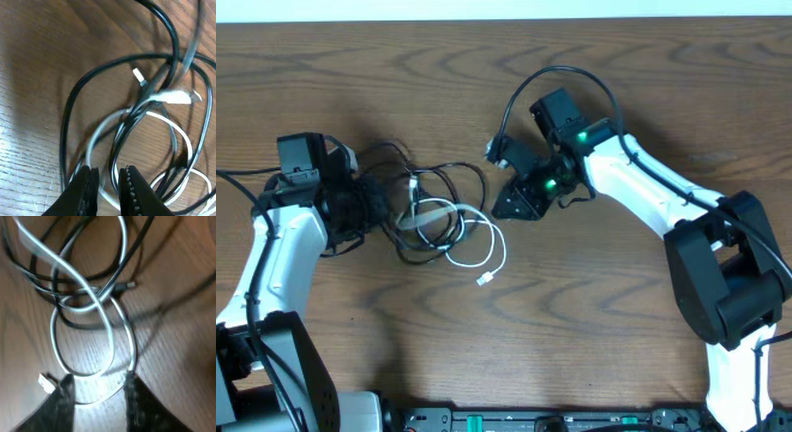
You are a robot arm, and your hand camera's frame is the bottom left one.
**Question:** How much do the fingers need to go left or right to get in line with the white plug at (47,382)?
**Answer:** Should be 0.052 metres left.

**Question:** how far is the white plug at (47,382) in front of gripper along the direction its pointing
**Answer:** That'd be 0.087 metres.

